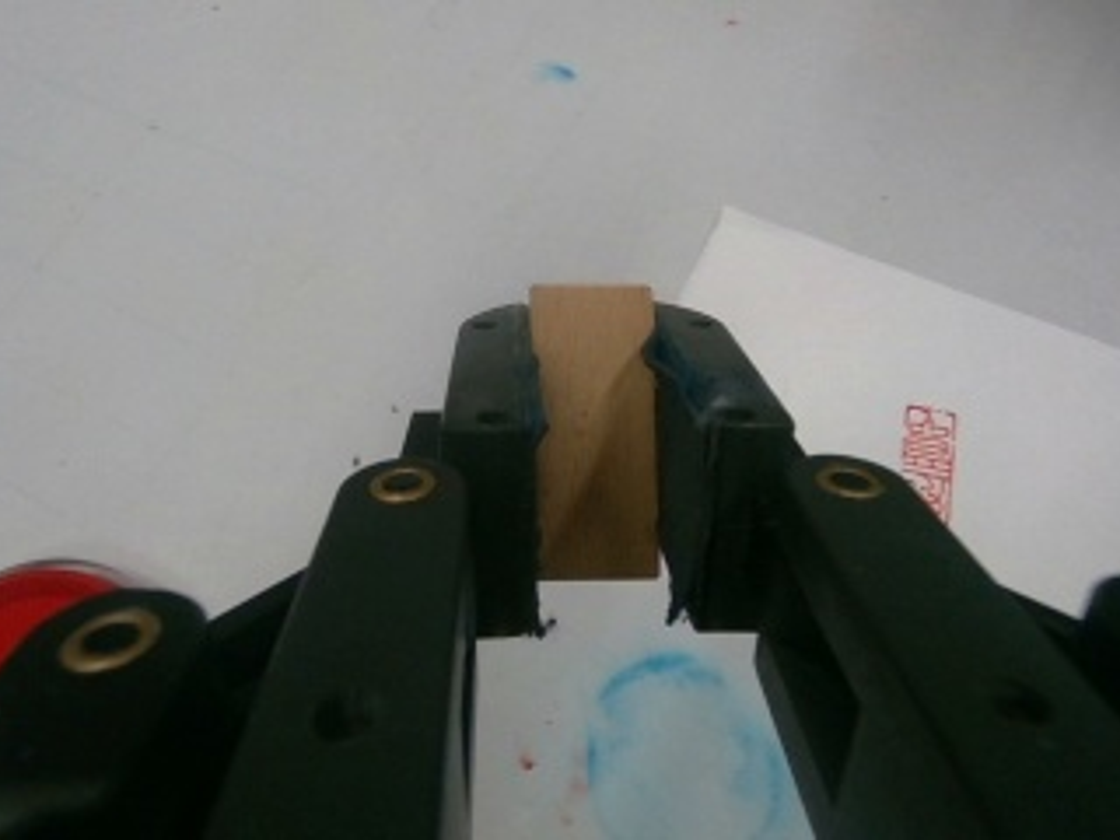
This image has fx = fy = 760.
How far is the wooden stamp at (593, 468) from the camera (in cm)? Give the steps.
Real span ≈ 4.0 cm
Endpoints: (593, 288), (593, 579)
Apparent span = 579 - 288 = 291 px
Distance = focal length · real span / apparent span = 760 · 4.0 / 291 = 10.4 cm
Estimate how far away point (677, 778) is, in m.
0.178
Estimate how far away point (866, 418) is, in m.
0.203
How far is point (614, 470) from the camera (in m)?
0.103
